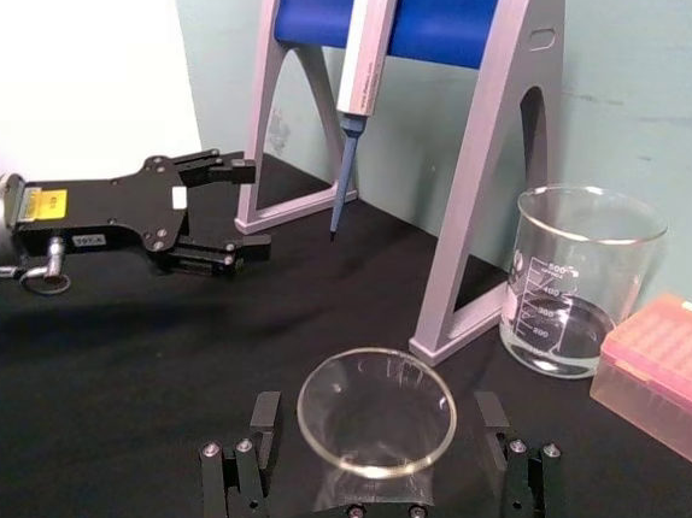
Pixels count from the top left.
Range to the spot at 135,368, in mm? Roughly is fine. 358 millimetres
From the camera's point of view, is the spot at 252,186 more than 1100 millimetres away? no
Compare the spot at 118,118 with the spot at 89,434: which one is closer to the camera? the spot at 89,434
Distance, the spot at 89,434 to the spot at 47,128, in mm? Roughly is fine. 773 millimetres
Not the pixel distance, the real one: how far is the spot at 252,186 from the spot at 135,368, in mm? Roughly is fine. 244 millimetres
